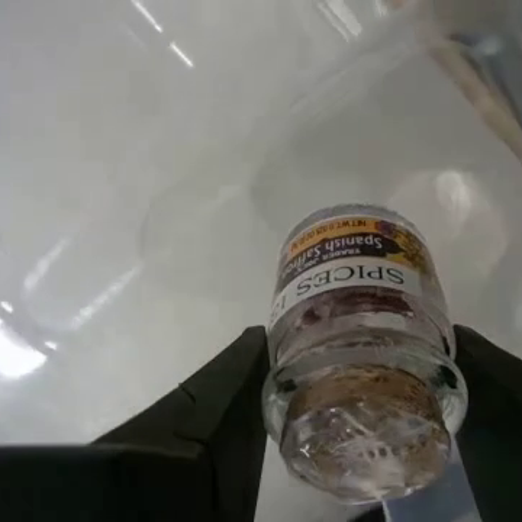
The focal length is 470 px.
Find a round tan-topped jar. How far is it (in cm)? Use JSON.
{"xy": [355, 348], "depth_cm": 7.8}
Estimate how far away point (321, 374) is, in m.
0.077
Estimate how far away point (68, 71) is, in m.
0.205
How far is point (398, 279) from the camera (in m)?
0.090
